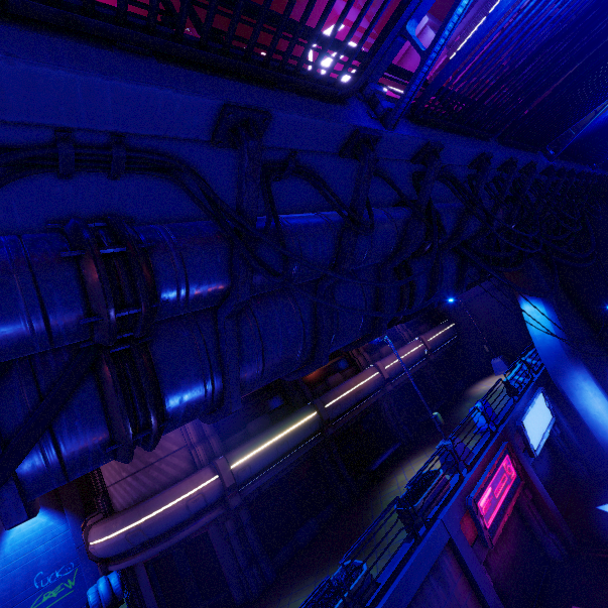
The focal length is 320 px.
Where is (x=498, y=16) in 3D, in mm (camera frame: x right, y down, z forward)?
(1952, -2885, 3150)

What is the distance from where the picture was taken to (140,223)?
3129mm

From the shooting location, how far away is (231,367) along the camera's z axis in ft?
11.8

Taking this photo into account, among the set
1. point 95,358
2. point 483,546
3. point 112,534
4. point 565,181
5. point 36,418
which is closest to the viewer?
point 36,418

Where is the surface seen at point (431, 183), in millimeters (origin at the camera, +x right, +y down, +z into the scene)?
(1784, -1703, 4472)

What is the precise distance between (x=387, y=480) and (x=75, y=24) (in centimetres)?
1735

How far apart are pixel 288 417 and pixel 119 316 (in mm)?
13119

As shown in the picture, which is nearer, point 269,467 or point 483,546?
point 483,546

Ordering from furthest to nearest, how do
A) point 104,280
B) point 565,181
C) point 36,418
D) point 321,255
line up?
point 565,181 → point 321,255 → point 36,418 → point 104,280

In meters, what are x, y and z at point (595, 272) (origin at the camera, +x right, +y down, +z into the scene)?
(17.54, -1.90, 19.24)

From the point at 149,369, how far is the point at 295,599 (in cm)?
1128

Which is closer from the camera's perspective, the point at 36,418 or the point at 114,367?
the point at 36,418

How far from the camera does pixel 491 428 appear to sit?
14.4m

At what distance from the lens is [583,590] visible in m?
10.9

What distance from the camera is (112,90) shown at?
6.09 ft

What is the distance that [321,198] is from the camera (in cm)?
439

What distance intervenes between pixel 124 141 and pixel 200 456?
1271 cm

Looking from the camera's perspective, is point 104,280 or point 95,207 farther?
point 95,207

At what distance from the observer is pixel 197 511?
453 inches

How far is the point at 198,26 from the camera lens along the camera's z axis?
9.20ft

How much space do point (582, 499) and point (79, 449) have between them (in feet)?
65.6

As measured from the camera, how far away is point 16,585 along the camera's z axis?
698 inches

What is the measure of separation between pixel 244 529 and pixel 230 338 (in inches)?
478
